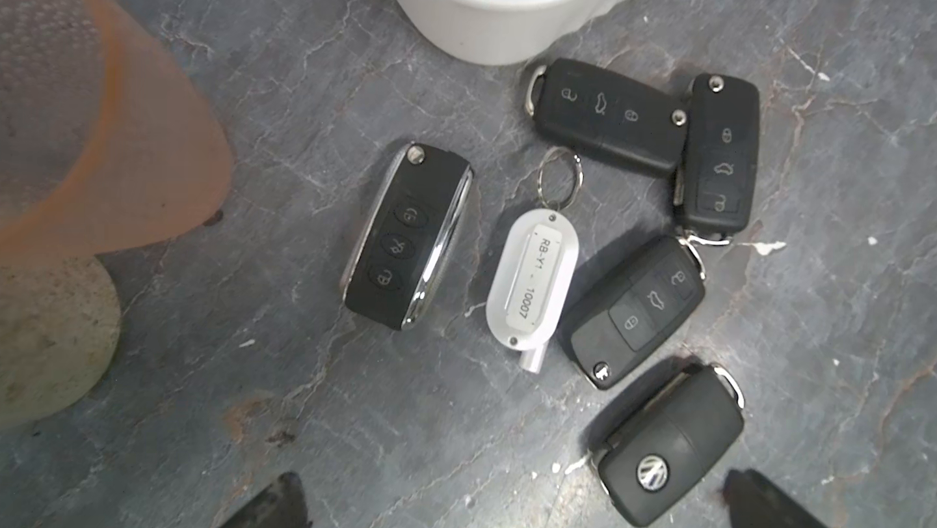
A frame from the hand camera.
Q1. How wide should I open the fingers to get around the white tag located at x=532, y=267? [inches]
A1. 1.2 in

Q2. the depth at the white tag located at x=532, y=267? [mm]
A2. 175 mm

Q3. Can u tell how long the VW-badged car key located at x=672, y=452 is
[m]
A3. 0.069 m

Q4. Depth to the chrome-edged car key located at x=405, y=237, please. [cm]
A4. 16.1 cm

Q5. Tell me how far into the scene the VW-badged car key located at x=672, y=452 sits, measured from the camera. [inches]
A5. 6.8 in

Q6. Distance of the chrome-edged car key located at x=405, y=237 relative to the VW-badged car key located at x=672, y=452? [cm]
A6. 12.9 cm

